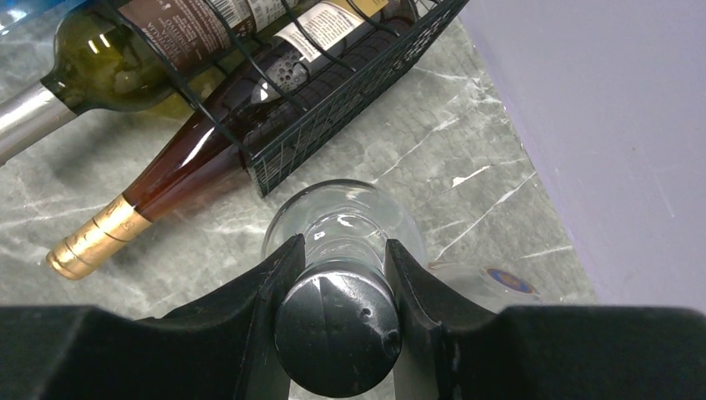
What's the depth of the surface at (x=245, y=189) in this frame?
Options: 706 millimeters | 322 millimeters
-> 322 millimeters
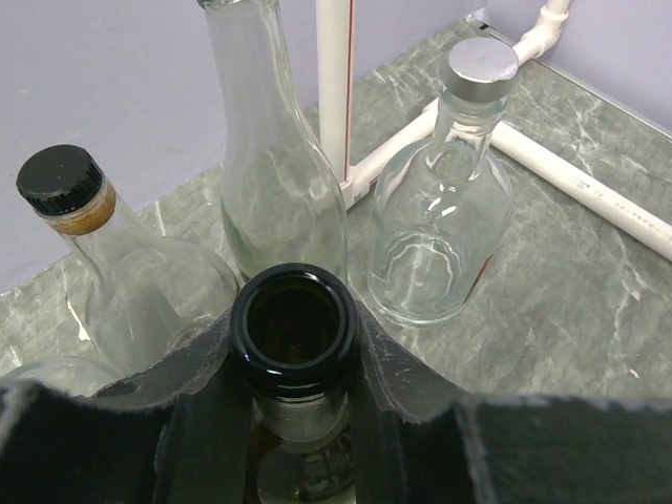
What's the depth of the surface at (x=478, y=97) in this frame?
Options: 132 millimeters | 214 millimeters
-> 214 millimeters
